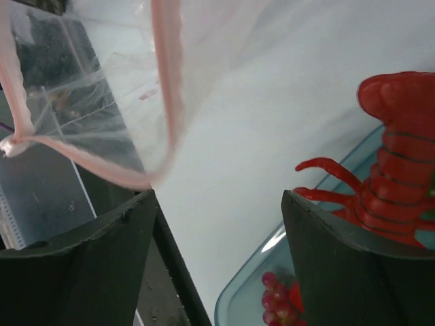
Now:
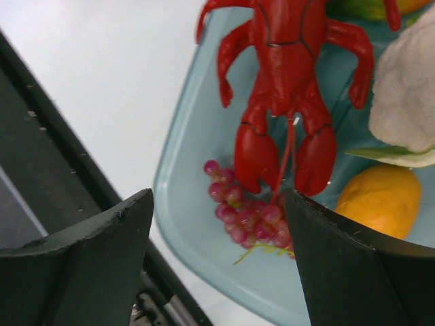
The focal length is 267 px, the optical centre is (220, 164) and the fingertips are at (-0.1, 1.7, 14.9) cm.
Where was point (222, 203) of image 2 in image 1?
[271, 313]
